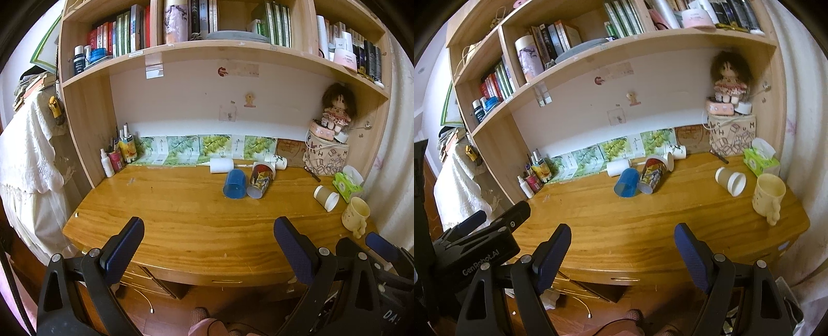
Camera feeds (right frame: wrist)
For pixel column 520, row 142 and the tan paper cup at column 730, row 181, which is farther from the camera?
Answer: pixel column 520, row 142
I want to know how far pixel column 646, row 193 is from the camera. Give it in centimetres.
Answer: 51.2
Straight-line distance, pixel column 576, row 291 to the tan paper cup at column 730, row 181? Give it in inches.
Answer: 32.8
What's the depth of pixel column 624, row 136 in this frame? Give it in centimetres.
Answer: 70.1
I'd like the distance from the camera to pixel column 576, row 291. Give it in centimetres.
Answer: 66.0
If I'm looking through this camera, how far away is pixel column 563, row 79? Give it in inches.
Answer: 18.9
